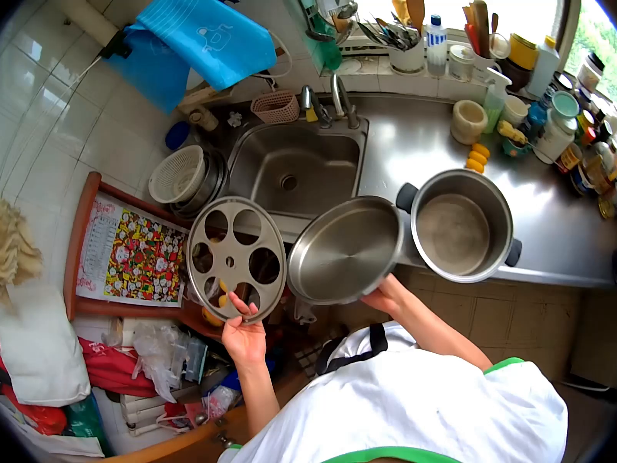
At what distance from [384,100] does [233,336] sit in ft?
2.996

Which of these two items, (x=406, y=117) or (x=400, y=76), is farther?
(x=406, y=117)

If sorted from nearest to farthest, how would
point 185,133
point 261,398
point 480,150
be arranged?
point 261,398
point 480,150
point 185,133

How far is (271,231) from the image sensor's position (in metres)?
0.395

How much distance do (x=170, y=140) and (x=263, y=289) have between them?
2.512 ft

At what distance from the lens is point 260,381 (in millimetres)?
353

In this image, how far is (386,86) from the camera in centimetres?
63.7

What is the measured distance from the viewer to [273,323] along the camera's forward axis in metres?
1.192

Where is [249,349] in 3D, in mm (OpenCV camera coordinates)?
(-105, 213, 380)

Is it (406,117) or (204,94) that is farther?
(406,117)

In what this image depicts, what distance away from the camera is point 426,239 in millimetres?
575

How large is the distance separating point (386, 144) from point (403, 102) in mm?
322

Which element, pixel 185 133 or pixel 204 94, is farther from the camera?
pixel 185 133

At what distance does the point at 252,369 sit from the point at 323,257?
271 millimetres

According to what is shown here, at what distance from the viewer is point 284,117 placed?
806mm

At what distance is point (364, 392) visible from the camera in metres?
0.212

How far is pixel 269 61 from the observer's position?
0.410 m

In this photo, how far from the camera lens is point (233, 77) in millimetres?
398

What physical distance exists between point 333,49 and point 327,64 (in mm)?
64

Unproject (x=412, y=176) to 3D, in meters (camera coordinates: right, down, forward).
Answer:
(0.556, -0.288, 1.153)

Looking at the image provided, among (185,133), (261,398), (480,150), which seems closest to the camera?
(261,398)

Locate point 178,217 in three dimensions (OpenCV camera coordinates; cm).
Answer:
(-50.9, -5.0, 82.7)

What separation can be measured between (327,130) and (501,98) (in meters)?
0.615
